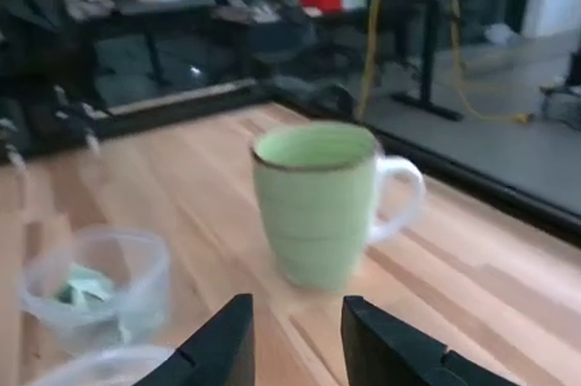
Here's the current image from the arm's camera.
**What distance separates the green cup from the camera, in inches? Reply in plain English.**
Along the camera's viewing axis, the green cup is 11.9 inches out.

**the green cup how wide
(in inches) Reply in plain English.**
Side to side, the width of the green cup is about 4.0 inches.

